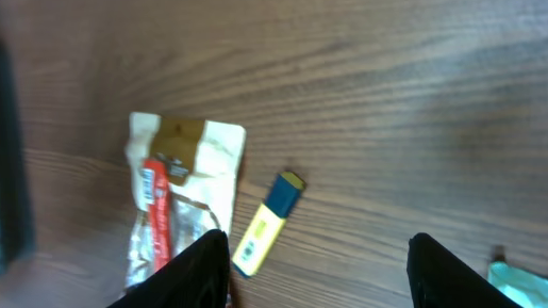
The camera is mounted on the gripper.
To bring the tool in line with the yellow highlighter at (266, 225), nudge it left.
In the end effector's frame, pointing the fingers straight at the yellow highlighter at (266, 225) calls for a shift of 5 centimeters left and 13 centimeters down.
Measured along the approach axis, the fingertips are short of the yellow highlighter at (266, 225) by 16 centimeters.
